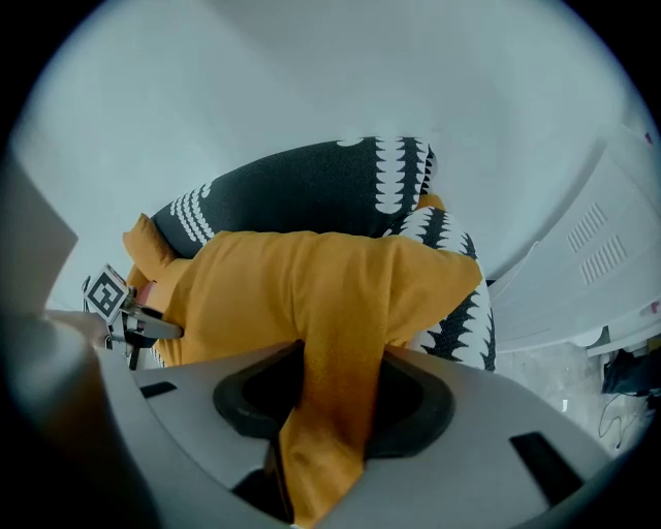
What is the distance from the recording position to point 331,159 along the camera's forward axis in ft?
0.799

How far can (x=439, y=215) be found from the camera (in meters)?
0.226

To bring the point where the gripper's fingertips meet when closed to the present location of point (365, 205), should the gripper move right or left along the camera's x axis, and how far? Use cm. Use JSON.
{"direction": "right", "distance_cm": 6.7}

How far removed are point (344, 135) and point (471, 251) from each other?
28.9 centimetres

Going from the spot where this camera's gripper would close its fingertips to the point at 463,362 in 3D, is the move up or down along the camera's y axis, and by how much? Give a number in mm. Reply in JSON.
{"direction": "down", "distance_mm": 50}

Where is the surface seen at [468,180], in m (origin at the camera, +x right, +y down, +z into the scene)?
(0.283, -0.175, 0.238)

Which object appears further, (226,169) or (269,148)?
(226,169)

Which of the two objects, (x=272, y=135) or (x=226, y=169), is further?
(x=226, y=169)

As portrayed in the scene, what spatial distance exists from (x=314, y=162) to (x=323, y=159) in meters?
0.019

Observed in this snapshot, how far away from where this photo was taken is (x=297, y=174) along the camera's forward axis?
0.271m

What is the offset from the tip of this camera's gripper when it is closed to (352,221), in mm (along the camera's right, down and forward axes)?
(47, -136, 187)

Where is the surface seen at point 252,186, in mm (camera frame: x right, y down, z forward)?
(-179, -176, 308)

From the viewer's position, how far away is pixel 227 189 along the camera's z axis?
32.6cm

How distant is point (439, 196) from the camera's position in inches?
11.41

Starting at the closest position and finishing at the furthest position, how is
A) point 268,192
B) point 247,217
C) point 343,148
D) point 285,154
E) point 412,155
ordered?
1. point 412,155
2. point 343,148
3. point 285,154
4. point 268,192
5. point 247,217

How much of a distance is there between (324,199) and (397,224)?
142 mm

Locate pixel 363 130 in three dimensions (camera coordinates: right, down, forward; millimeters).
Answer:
(55, -236, 223)

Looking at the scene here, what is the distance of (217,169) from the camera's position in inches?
12.90

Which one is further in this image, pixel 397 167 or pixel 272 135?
pixel 272 135

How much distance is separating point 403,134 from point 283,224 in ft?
0.985

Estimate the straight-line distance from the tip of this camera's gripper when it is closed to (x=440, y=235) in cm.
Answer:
21.4

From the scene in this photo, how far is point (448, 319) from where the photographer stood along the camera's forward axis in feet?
0.477

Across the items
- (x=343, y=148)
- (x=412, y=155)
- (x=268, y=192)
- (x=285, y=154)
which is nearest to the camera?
(x=412, y=155)

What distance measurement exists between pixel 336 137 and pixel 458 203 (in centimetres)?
30.2

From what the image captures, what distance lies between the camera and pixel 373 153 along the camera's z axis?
0.218m

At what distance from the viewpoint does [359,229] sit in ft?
0.985

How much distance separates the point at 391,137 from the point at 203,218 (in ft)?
1.752
